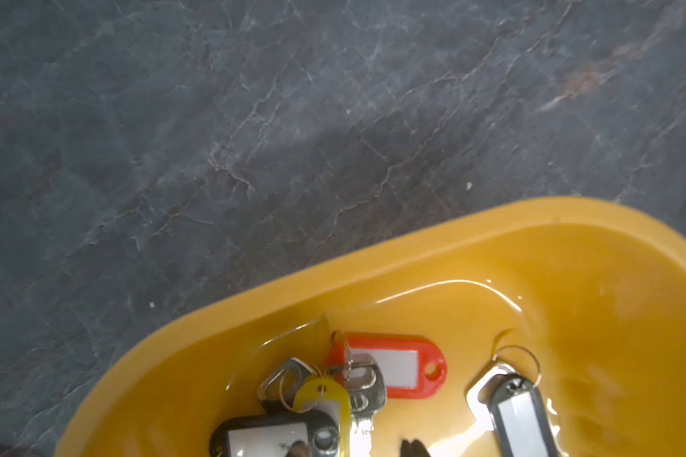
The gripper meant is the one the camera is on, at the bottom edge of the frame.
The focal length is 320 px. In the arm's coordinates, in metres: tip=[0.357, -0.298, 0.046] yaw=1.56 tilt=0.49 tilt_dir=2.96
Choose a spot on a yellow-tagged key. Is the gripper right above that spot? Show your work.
Yellow-tagged key: pixel (320, 391)
Going straight down, the gripper lands at: (348, 415)
Error right in the image ~ -0.010 m
Error up in the image ~ 0.008 m
Image right, in the arm's axes = (cos(yaw), sin(yaw)) = (cos(1.56), sin(1.56)) = (0.011, 1.000)
Image up, in the arm's axes = (-sin(yaw), cos(yaw)) = (-1.000, 0.011)
Move = error right * image right + error up * image up = -0.010 * (0.011, 1.000) + 0.008 * (-1.000, 0.011) = (-0.008, -0.010) m
New position = tip + move = (0.357, -0.298) + (-0.008, -0.010) = (0.349, -0.308) m
Distance to move = sqrt((-0.008)**2 + (-0.010)**2) = 0.013 m
Lined up (within 0.02 m)? 0.013 < 0.02, so yes
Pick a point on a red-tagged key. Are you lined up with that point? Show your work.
Red-tagged key: pixel (410, 361)
Going straight down, the gripper lands at: (348, 415)
Error right in the image ~ 0.025 m
Error up in the image ~ 0.017 m
Image right, in the arm's axes = (cos(yaw), sin(yaw)) = (cos(1.56), sin(1.56)) = (0.011, 1.000)
Image up, in the arm's axes = (-sin(yaw), cos(yaw)) = (-1.000, 0.011)
Move = error right * image right + error up * image up = 0.025 * (0.011, 1.000) + 0.017 * (-1.000, 0.011) = (-0.017, 0.025) m
New position = tip + move = (0.357, -0.298) + (-0.017, 0.025) = (0.340, -0.273) m
Distance to move = sqrt((-0.017)**2 + 0.025**2) = 0.030 m
Lined up (within 0.02 m)? 0.030 >= 0.02, so no
